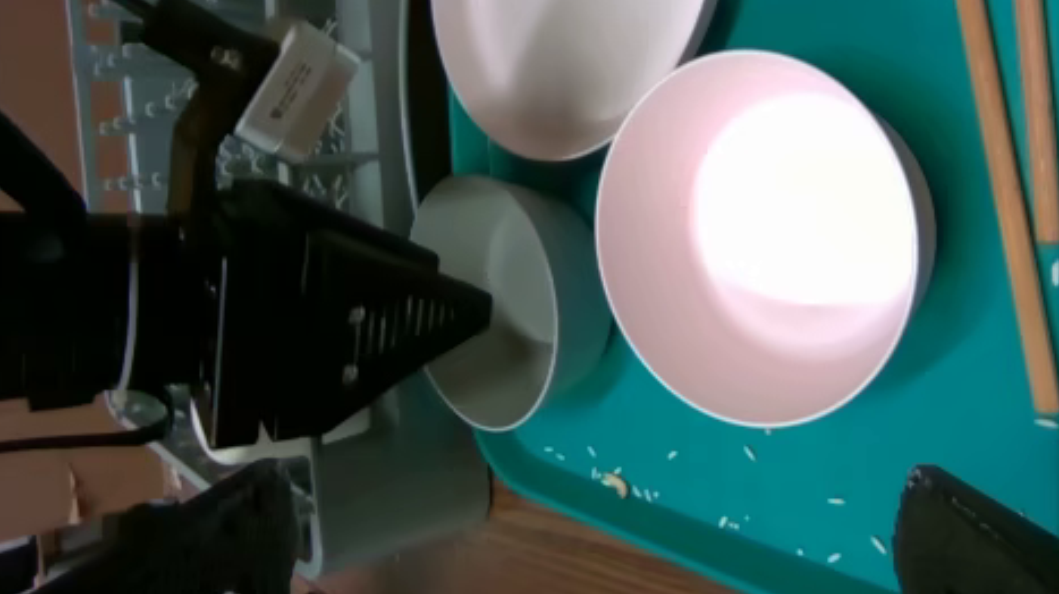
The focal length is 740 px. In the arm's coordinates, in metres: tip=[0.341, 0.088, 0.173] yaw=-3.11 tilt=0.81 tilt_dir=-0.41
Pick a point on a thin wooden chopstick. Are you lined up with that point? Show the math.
Thin wooden chopstick: at (998, 148)
Spot straight below the gripper: (1000, 303)
Offset right in the image ≈ -0.003 m
Offset up in the image ≈ 0.046 m
Image right, in the arm's axes = (cos(yaw), sin(yaw)) = (cos(-3.11), sin(-3.11)) = (-1.000, -0.032)
Image up, in the arm's axes = (-sin(yaw), cos(yaw)) = (0.032, -1.000)
Move = offset right × image right + offset up × image up = -0.003 × (-1.000, -0.032) + 0.046 × (0.032, -1.000) = (0.004, -0.046) m
Goal = tip + move = (0.341, 0.088) + (0.004, -0.046) = (0.345, 0.042) m
Length of the move = √(0.004² + (-0.046)²) = 0.046 m
Lined up (within 0.02 m)? 0.046 ≥ 0.02, so no
